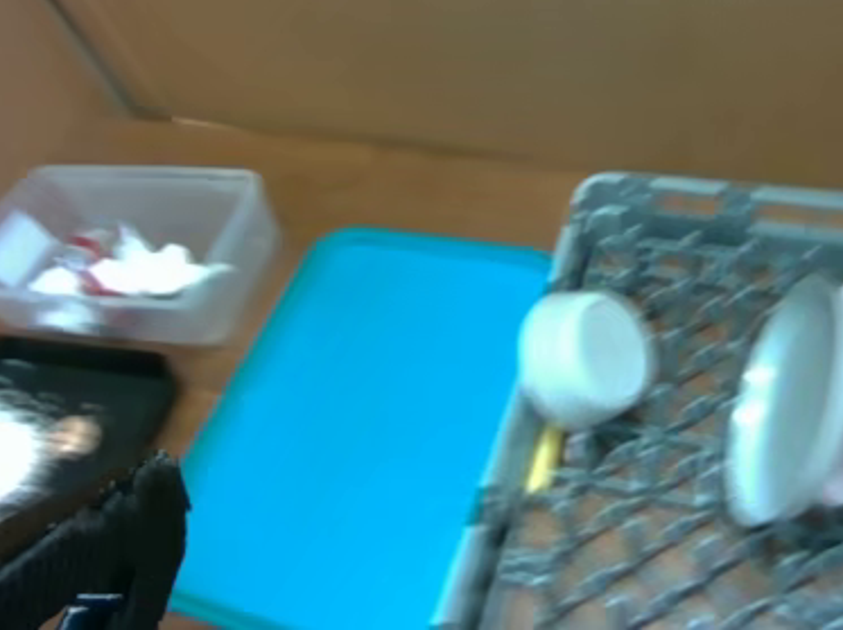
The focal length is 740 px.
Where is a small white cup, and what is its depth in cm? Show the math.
Pixel: (586, 346)
Edge pixels: (586, 292), (586, 427)
Span in pixels = 427 - 292 = 135 px
Actual span: about 10.7 cm
Depth = focal length * actual span / span in pixels = 740 * 10.7 / 135 = 58.7 cm
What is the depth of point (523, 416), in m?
0.60
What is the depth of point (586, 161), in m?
0.87
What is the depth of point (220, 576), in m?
0.62
